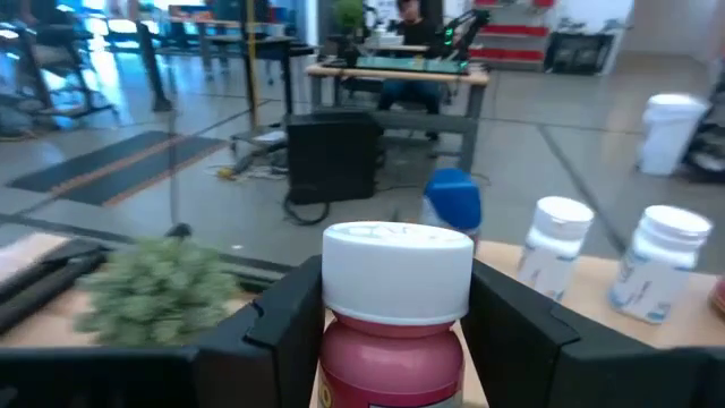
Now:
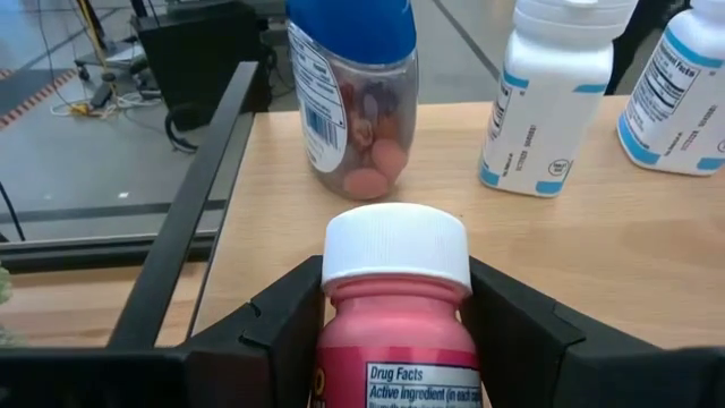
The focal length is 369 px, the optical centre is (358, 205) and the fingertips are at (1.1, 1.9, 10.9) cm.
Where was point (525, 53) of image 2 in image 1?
[535, 235]
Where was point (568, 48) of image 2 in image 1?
[554, 237]
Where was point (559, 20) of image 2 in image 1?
[550, 226]
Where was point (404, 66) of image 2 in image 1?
[475, 230]
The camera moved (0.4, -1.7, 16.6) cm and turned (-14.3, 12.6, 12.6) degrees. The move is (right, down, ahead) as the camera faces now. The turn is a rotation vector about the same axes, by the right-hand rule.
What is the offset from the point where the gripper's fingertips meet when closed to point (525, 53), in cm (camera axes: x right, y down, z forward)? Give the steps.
In image 1: (535, 235)
Lens distortion: small
Corrected for the turn = (535, 235) rotated by (14.3, -12.6, -12.6) degrees = (439, 115)
Disparity in x = 439 - 525 = -86 px
Pixels from centre = 439 - 358 = 81 px
Depth = (focal length * move right - pixels from centre * move ahead) / disparity = (369 * 0.4 - 81 * 16.6) / (-86) = (147.6 - 1344.6) / (-86) = -1197 / (-86) = 13.9 cm
Right of the camera = (x - centre x) * depth / focal length = (525 - 358) * 13.9 / 369 = 6.3 cm
Down from the camera = (y - centre y) * depth / focal length = (53 - 205) * 13.9 / 369 = -5.7 cm
From the fingertips = (right, down, depth) - fingertips = (6.3, -5.7, 13.9) - (1.1, 1.9, 10.9) = (5.2, -7.6, 3.0) cm
Between the fingers? no
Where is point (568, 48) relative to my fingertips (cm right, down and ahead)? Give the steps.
In image 1: (554, 237)
Lens distortion: small
Corrected for the turn = (554, 237) rotated by (14.3, -12.6, -12.6) degrees = (455, 113)
Disparity in x = 455 - 568 = -113 px
Pixels from centre = 455 - 358 = 97 px
Depth = (focal length * move right - pixels from centre * move ahead) / disparity = (369 * 0.4 - 97 * 16.6) / (-113) = (147.6 - 1610.2) / (-113) = -1462.6 / (-113) = 12.9 cm
Right of the camera = (x - centre x) * depth / focal length = (568 - 358) * 12.9 / 369 = 7.3 cm
Down from the camera = (y - centre y) * depth / focal length = (48 - 205) * 12.9 / 369 = -5.5 cm
From the fingertips = (right, down, depth) - fingertips = (7.3, -5.5, 12.9) - (1.1, 1.9, 10.9) = (6.2, -7.4, 2.0) cm
Between the fingers? no
